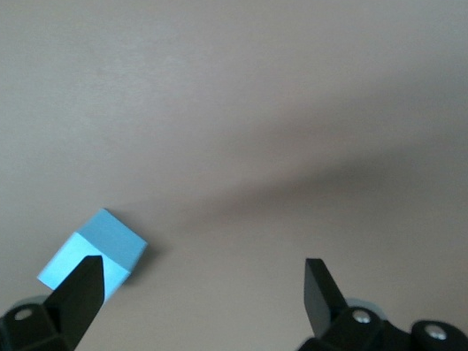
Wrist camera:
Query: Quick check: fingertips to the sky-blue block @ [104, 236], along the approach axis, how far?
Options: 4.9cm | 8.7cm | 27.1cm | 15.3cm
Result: 15.3cm
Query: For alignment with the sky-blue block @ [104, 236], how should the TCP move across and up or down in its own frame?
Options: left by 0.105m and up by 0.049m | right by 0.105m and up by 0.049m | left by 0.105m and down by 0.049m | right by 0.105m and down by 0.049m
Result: left by 0.105m and down by 0.049m
